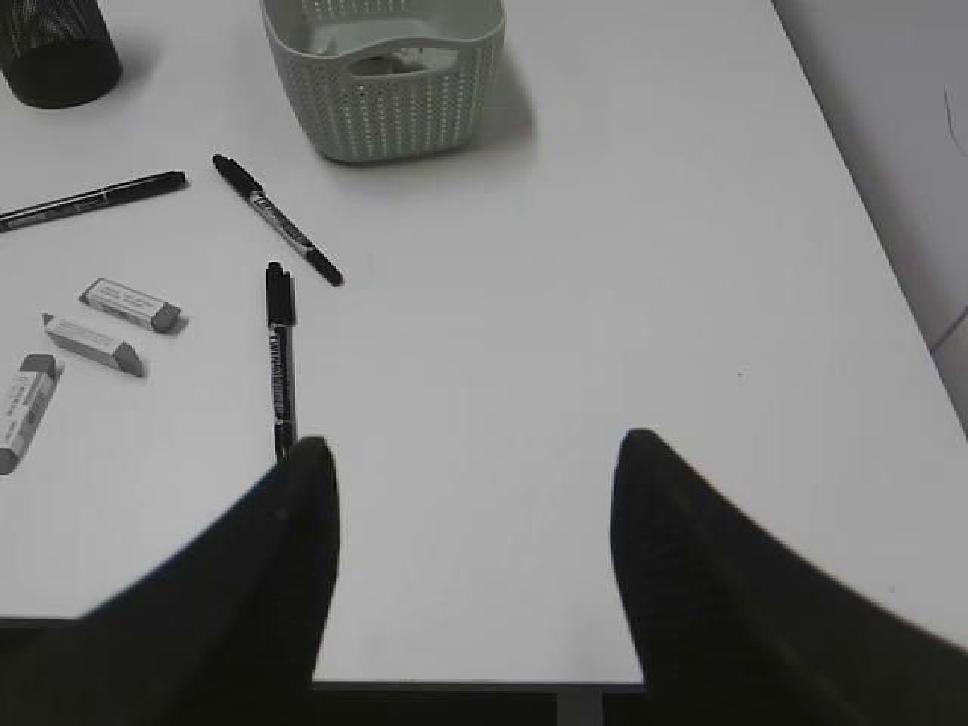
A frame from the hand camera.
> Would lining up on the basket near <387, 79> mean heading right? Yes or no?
no
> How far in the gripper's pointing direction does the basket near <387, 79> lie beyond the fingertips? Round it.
38 cm
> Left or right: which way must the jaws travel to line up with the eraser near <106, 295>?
left
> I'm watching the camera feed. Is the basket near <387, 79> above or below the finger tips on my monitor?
above
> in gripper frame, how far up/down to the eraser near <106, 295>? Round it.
down 8 cm
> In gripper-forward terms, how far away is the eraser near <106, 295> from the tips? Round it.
30 cm
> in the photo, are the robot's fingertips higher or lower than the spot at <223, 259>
lower
